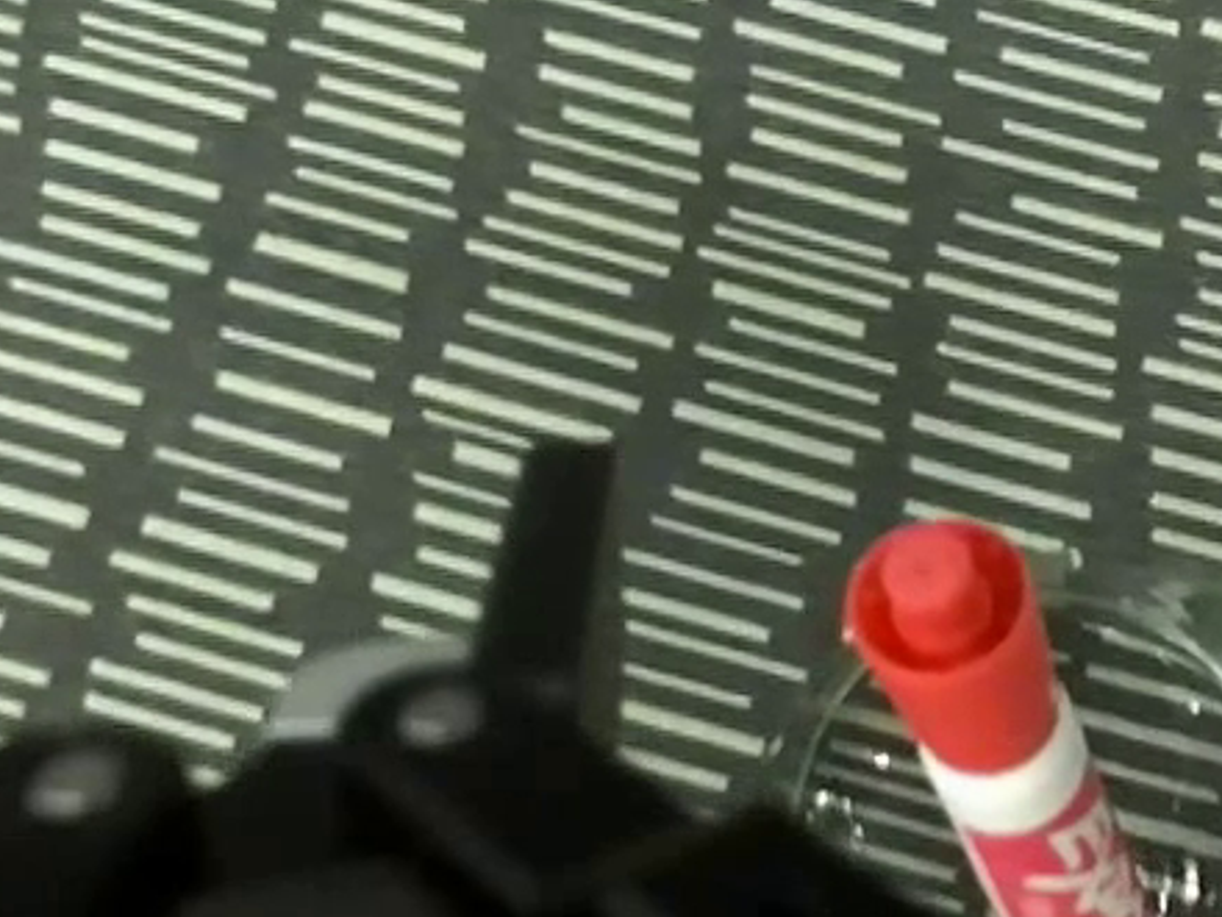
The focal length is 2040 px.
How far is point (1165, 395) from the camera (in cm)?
30.0
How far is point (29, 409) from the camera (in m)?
0.305
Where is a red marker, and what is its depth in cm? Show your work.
Pixel: (937, 596)
Endpoints: (931, 782), (1078, 723)
Size in pixels = sqrt((1078 - 931)**2 + (782 - 723)**2) = 158 px
Physical size ~ 1.6 cm
Depth = focal length * physical size / size in pixels = 2040 * 1.6 / 158 = 20.7 cm
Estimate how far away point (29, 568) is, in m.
0.301
